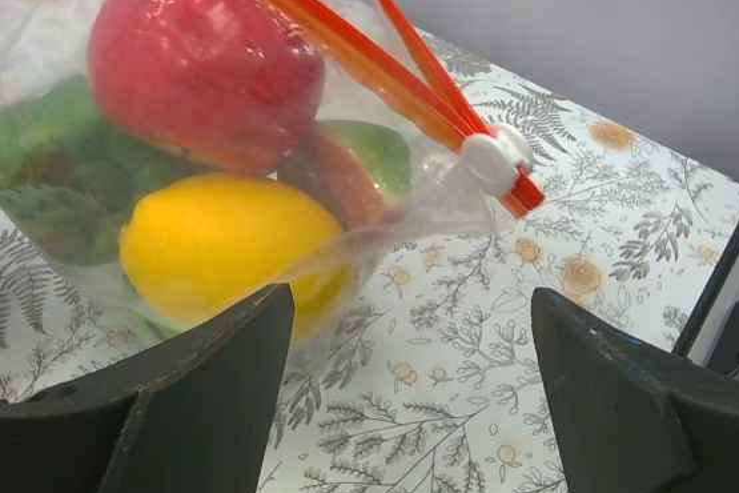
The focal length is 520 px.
Input: My fingers vs the small white zipper slider at [490, 161]: how far apart, left to right? No need to be exact.
Output: 2cm to the right
Input: Where in the image can you see the red fruit?
Output: [200, 59]
Input: Does this frame include the yellow lemon?
Output: yes
